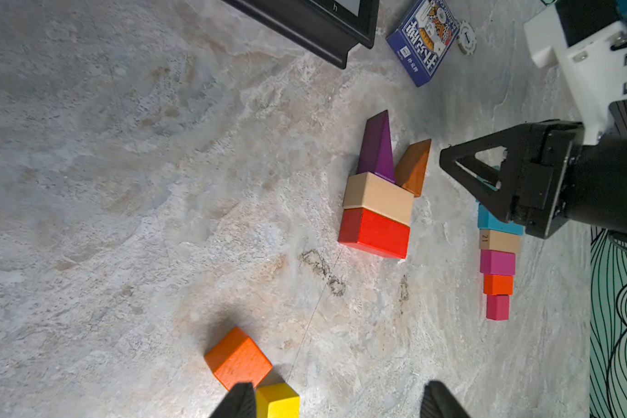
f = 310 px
Operator: Before approaching the blue card box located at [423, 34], how far must I move horizontally and vertically to be lined up?
Robot: right by 3.6 inches, up by 4.2 inches
Operator: Forward distance along the tool axis, fingertips to the blue card box?
Robot: about 11.9 inches
Operator: Tell me the horizontal and vertical moves to align the end effector with the yellow cube.
Robot: left by 1.6 inches, down by 4.7 inches
Operator: In which direction and by how much should the end effector translate sideways to align with the small chip?
Robot: right by 6.5 inches
